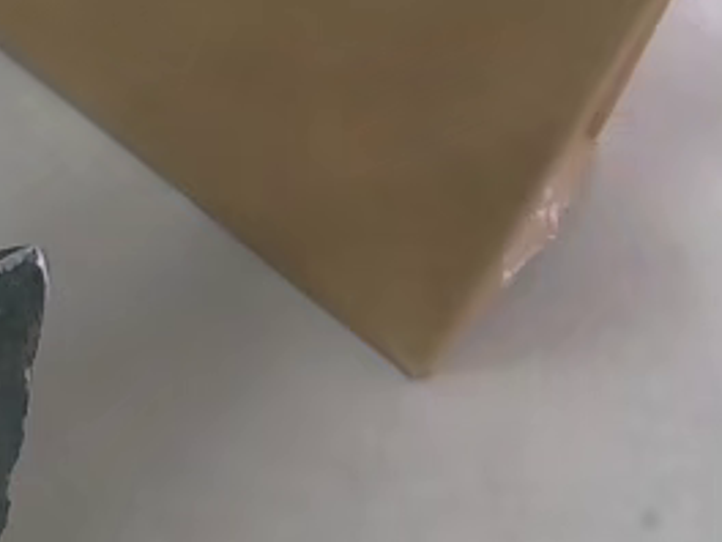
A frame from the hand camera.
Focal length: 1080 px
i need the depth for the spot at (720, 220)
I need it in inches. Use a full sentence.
The spot at (720, 220) is at a depth of 11.8 inches.

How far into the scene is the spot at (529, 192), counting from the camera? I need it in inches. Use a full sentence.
Seen from the camera, the spot at (529, 192) lies at a depth of 8.5 inches.

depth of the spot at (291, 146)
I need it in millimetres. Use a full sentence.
The distance between the lens and the spot at (291, 146) is 238 millimetres.

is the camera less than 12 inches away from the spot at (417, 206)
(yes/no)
Yes.

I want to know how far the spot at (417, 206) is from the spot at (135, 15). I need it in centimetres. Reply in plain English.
Straight-line distance, the spot at (417, 206) to the spot at (135, 15): 8.1 centimetres.

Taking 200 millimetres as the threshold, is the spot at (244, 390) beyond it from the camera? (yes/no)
Yes.

